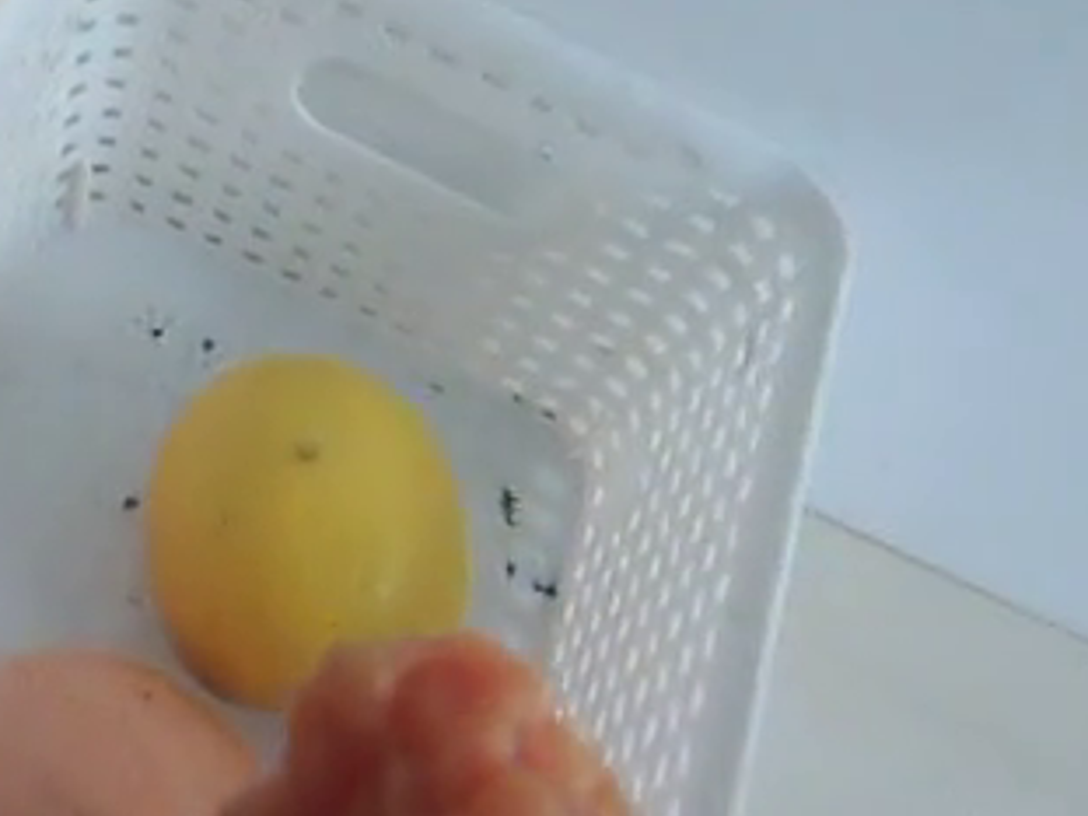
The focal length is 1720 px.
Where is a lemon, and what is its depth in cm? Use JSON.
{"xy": [306, 516], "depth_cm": 27.9}
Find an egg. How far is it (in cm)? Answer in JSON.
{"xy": [82, 754], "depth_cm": 26.4}
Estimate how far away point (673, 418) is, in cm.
32.9
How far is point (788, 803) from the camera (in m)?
0.346
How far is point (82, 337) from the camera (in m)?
0.339
